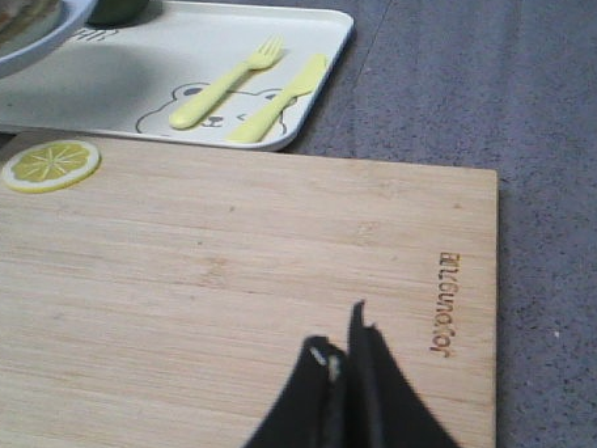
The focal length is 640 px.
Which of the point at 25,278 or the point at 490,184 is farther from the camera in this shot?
the point at 490,184

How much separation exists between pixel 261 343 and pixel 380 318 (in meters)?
0.056

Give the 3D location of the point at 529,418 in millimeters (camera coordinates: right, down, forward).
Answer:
(98, 83, 273)

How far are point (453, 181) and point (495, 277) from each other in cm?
8.4

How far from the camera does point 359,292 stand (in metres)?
0.317

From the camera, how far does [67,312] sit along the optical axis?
322mm

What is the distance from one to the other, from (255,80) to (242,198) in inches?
7.41

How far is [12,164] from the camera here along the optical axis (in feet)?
1.393

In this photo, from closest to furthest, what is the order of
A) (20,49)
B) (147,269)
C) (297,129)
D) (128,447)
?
(128,447), (147,269), (20,49), (297,129)

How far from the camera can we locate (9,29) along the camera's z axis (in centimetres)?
41.6

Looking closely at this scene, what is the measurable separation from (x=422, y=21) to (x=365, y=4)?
0.251 feet

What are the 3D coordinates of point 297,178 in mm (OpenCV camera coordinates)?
(0, -28, 399)

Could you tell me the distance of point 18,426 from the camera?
0.894ft

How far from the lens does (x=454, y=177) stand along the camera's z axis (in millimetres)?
389

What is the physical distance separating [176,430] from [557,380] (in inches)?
6.57

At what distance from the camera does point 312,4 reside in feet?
2.291

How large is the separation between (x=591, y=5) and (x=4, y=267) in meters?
0.599

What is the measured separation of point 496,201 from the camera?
0.368 m

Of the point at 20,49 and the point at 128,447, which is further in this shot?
the point at 20,49

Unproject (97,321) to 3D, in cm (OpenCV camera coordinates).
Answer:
(-9.5, 4.6, 31.5)

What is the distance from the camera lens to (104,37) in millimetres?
637

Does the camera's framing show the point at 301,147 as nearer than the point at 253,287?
No

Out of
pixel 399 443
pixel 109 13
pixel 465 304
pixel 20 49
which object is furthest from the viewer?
pixel 109 13
